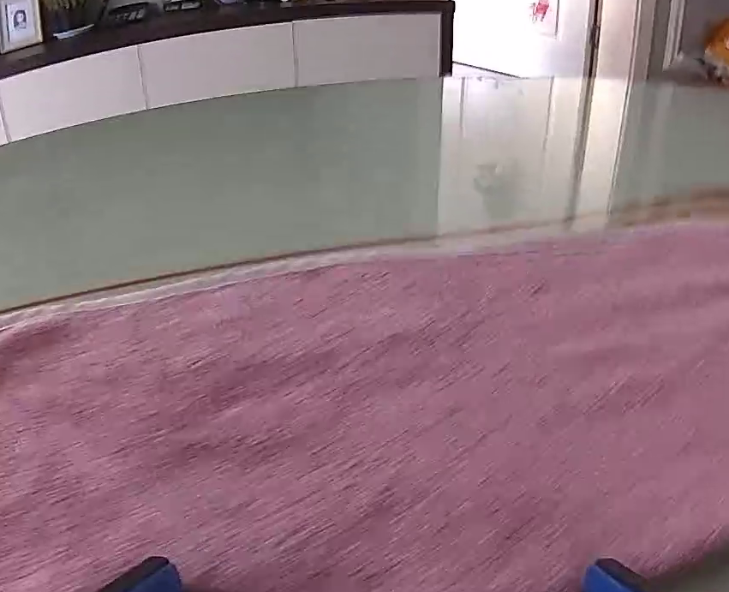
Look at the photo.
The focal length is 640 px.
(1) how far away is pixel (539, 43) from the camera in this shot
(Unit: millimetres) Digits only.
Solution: 2442
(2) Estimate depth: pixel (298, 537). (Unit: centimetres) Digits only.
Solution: 15.6
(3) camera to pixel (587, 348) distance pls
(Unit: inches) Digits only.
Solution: 8.7
